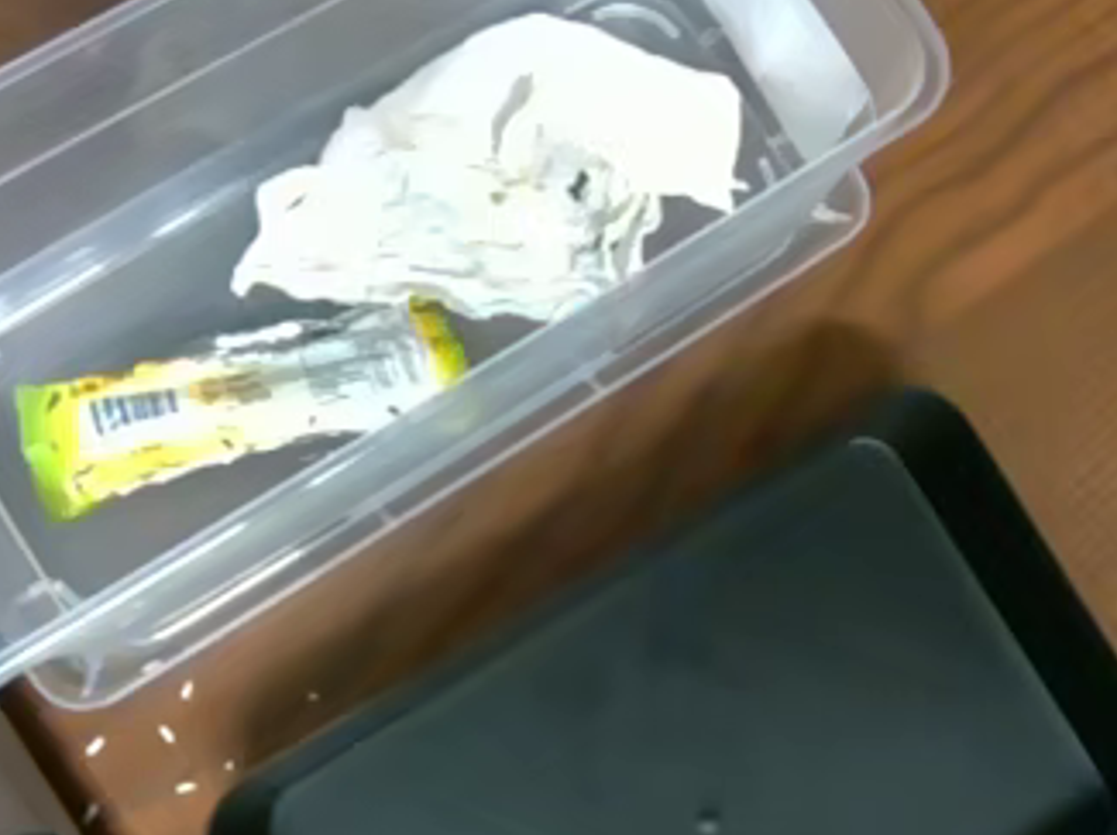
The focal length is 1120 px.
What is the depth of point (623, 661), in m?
0.377
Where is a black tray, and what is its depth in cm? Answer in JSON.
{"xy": [699, 781], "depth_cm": 37.4}
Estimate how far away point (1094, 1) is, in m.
0.427
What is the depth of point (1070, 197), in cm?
41.6
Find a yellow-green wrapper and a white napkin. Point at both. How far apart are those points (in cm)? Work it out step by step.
Yellow-green wrapper: pixel (235, 403), depth ≈ 34.6 cm
White napkin: pixel (510, 159), depth ≈ 37.1 cm
Offset in the image plane ≈ 11.8 cm
Depth offset = 37.1 - 34.6 = 2.5 cm
Total distance = √(offset in the image plane² + depth offset²) = √(11.8² + 2.5²) = 12.1 cm
